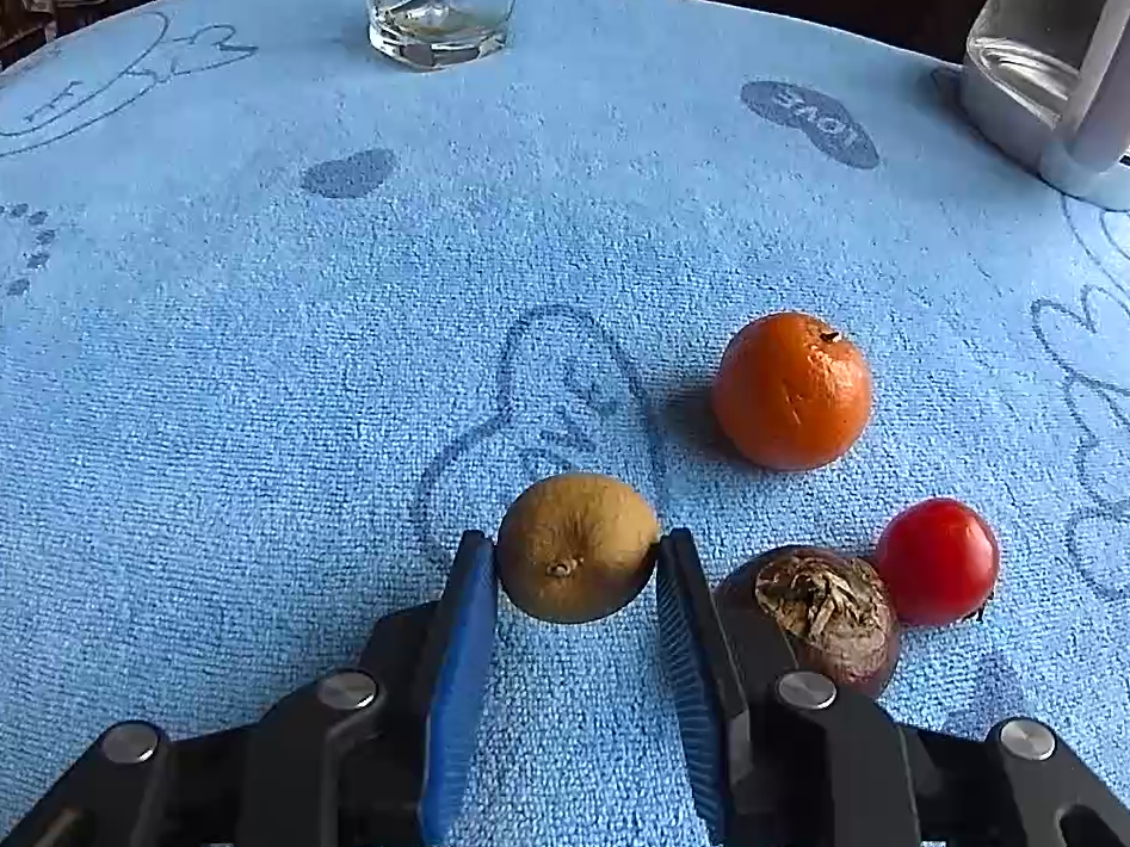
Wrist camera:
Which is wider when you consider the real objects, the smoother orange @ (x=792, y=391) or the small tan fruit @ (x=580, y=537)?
the smoother orange
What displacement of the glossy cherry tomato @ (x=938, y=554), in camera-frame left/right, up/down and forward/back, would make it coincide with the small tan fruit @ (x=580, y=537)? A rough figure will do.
left 78mm, then up 14mm, then back 27mm
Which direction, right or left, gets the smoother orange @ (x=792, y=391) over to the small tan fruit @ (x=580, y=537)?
left
